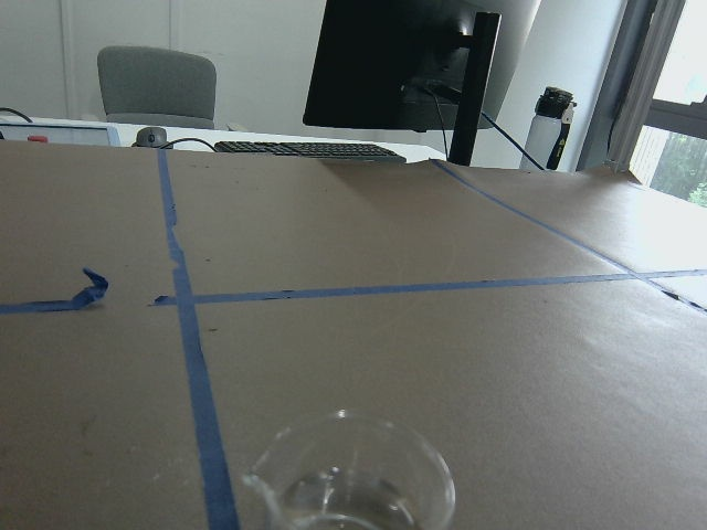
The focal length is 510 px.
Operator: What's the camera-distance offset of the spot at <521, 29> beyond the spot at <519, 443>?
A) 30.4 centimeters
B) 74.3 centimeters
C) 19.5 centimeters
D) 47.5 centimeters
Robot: B
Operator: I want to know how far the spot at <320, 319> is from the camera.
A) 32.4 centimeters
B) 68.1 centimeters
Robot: A
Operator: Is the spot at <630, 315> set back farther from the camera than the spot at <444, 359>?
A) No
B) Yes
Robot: B
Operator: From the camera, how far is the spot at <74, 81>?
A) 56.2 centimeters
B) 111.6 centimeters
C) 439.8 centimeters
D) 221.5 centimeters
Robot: D
